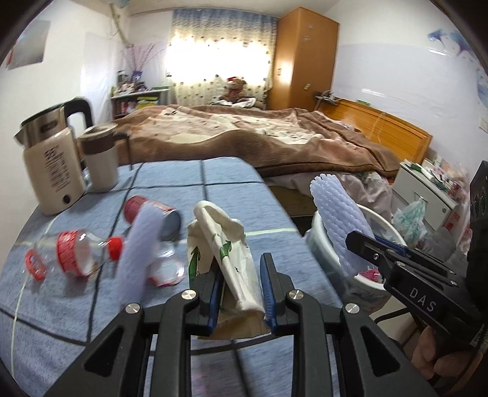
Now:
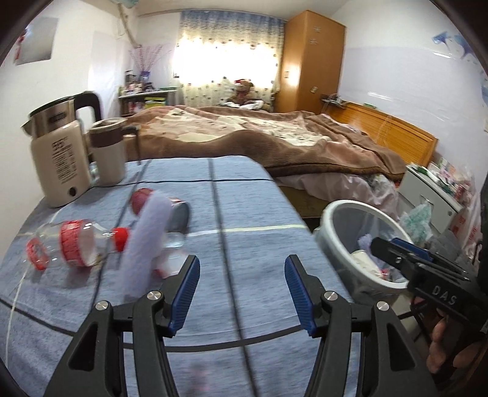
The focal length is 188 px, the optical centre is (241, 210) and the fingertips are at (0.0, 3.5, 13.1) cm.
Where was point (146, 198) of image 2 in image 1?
[138, 207]
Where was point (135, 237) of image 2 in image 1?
[129, 248]
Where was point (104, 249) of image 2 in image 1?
[100, 257]
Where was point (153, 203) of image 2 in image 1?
[145, 214]
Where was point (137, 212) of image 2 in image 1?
[130, 220]
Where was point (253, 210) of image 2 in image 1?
[245, 214]
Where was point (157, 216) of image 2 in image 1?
[149, 226]
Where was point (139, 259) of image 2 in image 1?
[133, 269]
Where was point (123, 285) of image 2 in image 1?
[119, 294]
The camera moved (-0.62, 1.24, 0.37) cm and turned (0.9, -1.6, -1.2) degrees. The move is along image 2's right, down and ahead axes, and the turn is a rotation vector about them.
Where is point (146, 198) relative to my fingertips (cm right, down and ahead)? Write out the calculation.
In image 1: (138, 207)
Lens distortion: large, but it has little effect on this depth
Without the rotation = (138, 207) rotated by (-0.9, 1.6, 1.2) degrees = (145, 208)
Parallax in y = 208 - 198 = 10 px
Pixels from centre = 208 - 210 = -2 px
Depth = (focal length · move down - pixels from centre · move ahead) / parallax = (188 · 1.24 - (-2) · 0.37) / 10 = (233.12 - (-0.74)) / 10 = 233.86 / 10 = 23.4 cm
Right of the camera ≈ -12.9 cm
Down from the camera ≈ -1.7 cm
Offset = (right, down, depth) - fingertips = (-12.9, -1.7, 23.4) - (0.0, 3.5, 13.1) = (-12.9, -5.2, 10.3) cm
Between the fingers? no
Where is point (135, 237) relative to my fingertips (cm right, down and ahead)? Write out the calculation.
In image 1: (129, 248)
Lens distortion: too large to triangulate
Depth ≈ 16.2 cm
Right of the camera ≈ -10.3 cm
Down from the camera ≈ 2.7 cm
Offset = (right, down, depth) - fingertips = (-10.3, 2.7, 16.2) - (0.0, 3.5, 13.1) = (-10.3, -0.8, 3.1) cm
Between the fingers? no
